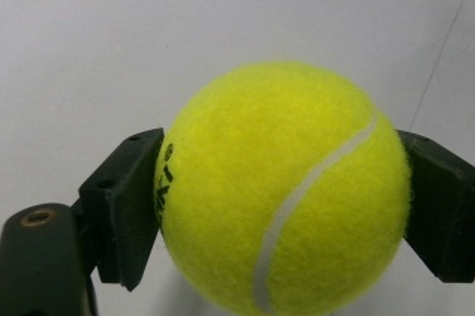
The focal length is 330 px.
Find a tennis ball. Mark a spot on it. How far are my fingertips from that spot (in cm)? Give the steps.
Where the fingertips would meet: at (267, 165), depth ≈ 10.8 cm
Tennis ball: at (282, 174), depth ≈ 5.4 cm
Ahead = object depth − fingertip depth = 5.4 − 10.8 = -5.4 cm
Right of the fingertips ≈ 0.0 cm
Down from the fingertips ≈ 0.4 cm
Total distance = √(ahead² + right² + down²) = √((-5.4)² + 0.0² + 0.4²) = 5.4 cm
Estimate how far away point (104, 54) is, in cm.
17.1
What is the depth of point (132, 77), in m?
0.169
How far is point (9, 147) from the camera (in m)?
0.151
